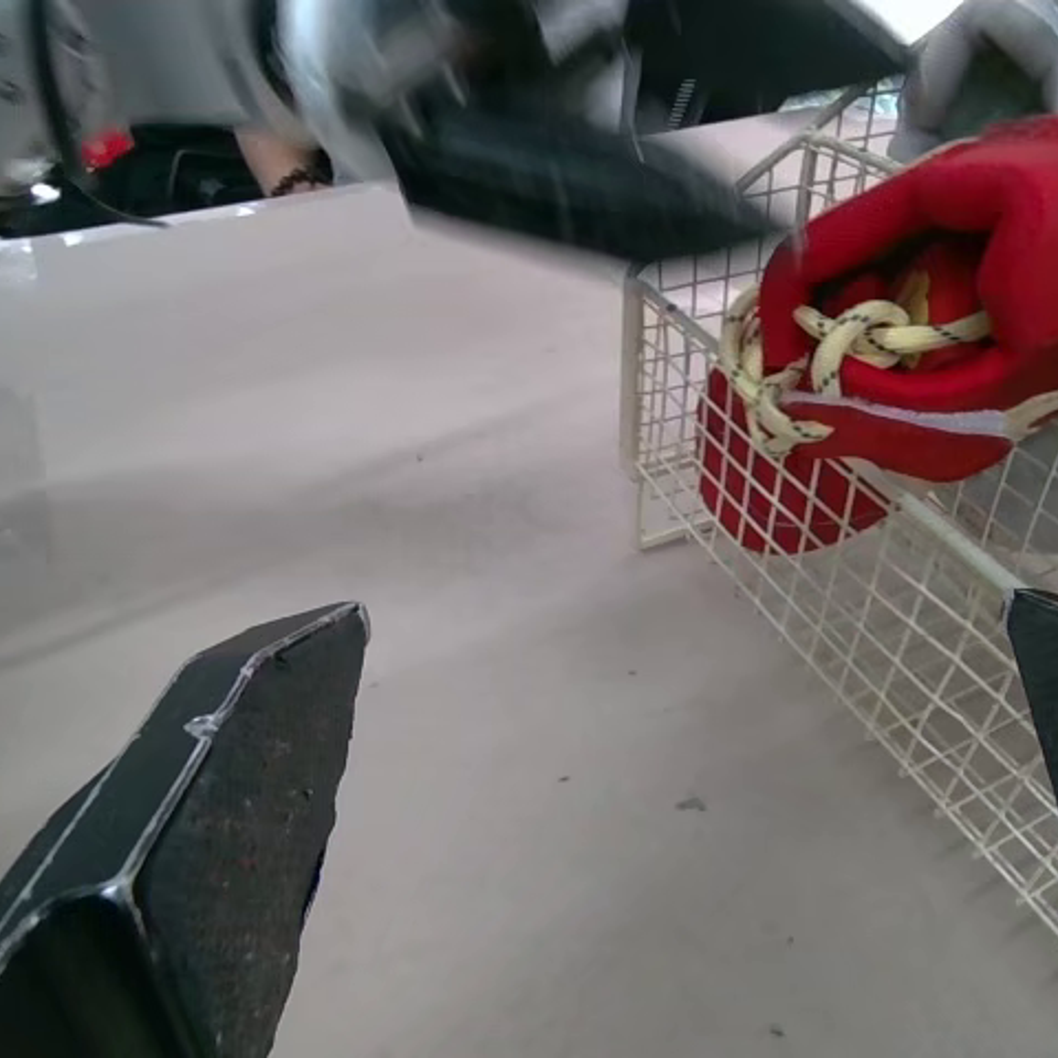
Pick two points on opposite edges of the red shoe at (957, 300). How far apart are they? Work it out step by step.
True size ≈ 5.4 cm
Edges: (892, 179), (1028, 432)
Size in the image = √((1028 − 892)² + (432 − 179)²) = 287 px
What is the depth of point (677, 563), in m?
0.325
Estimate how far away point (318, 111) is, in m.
0.171
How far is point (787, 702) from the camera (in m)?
0.274
